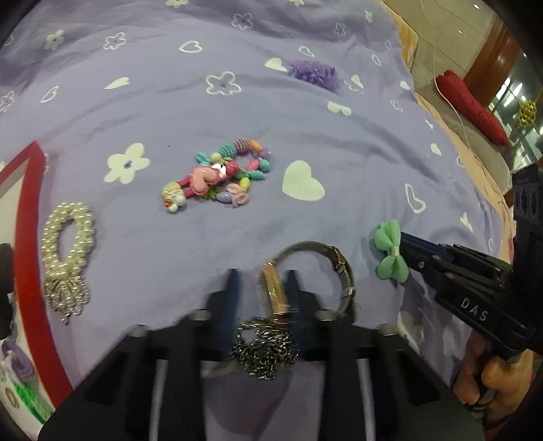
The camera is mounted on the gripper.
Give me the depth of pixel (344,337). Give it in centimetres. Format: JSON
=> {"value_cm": 6.6}
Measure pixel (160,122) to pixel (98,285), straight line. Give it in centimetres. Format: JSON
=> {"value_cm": 15.0}
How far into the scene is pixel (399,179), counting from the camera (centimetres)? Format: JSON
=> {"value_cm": 19.8}
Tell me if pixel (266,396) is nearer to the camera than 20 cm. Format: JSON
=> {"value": true}
